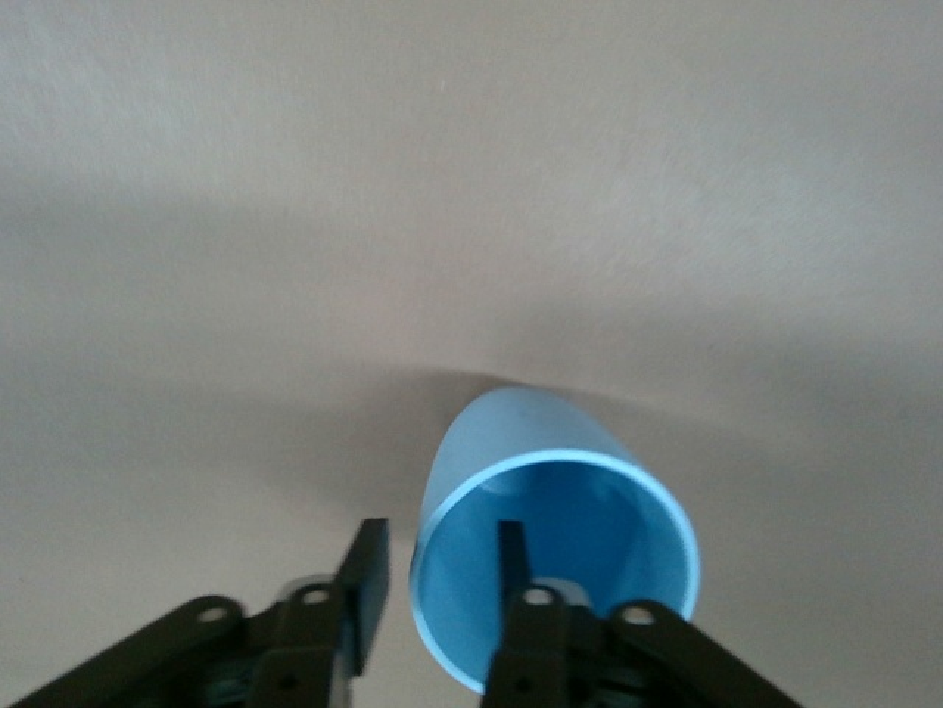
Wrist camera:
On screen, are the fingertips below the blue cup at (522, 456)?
yes

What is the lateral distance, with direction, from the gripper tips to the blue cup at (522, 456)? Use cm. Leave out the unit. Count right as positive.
2.1

